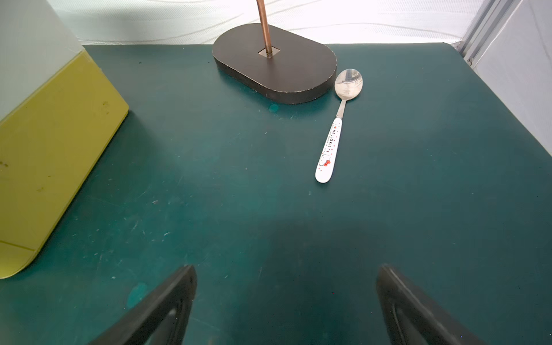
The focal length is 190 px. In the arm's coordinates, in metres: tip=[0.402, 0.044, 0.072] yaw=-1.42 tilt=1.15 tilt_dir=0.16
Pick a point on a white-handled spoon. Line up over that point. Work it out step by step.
White-handled spoon: at (331, 143)
Where the gripper would land: (288, 299)
Error right in the image ≈ 0.051 m
Error up in the image ≈ 0.137 m
Image right, in the arm's axes = (cos(yaw), sin(yaw)) = (cos(-1.42), sin(-1.42)) = (0.150, -0.989)
Image up, in the arm's axes = (-sin(yaw), cos(yaw)) = (0.989, 0.150)
Move = error right · image right + error up · image up = 0.051 · (0.150, -0.989) + 0.137 · (0.989, 0.150) = (0.143, -0.030) m
New position = tip + move = (0.402, 0.044) + (0.143, -0.030) = (0.545, 0.014) m
Distance to move = √(0.143² + (-0.030)²) = 0.146 m
Lined up already (within 0.02 m)? 0.146 ≥ 0.02, so no
